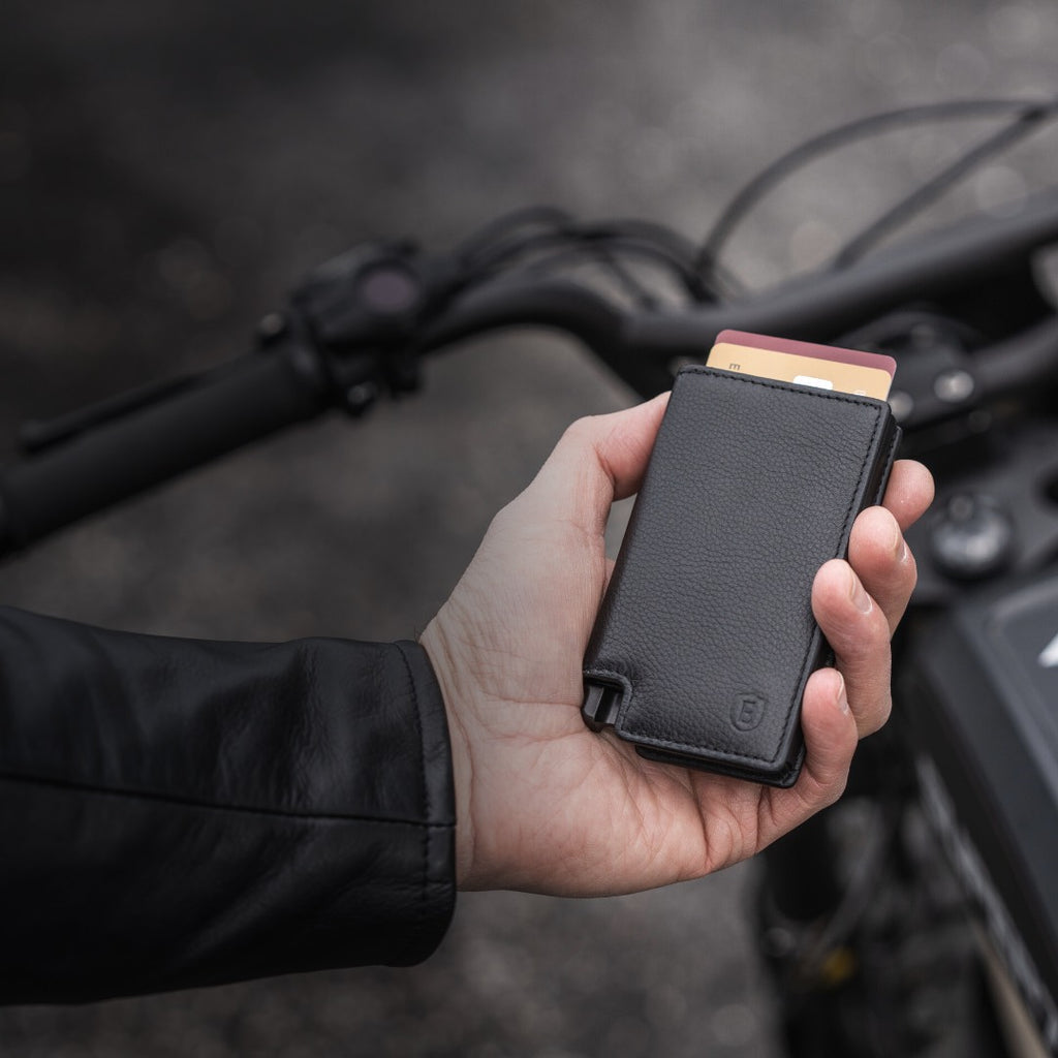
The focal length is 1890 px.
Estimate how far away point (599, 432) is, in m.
0.546
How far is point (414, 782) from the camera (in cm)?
50.7
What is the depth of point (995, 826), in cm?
52.3
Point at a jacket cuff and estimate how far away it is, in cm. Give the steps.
Pixel: (432, 805)
Opposite edges: (415, 644), (435, 948)
Span in pixels = √((435 - 415)² + (948 - 644)²) = 305 px
True span ≈ 8.2 cm
Distance = focal length · true span / span in pixels = 1890 · 8.2 / 305 = 50.8 cm
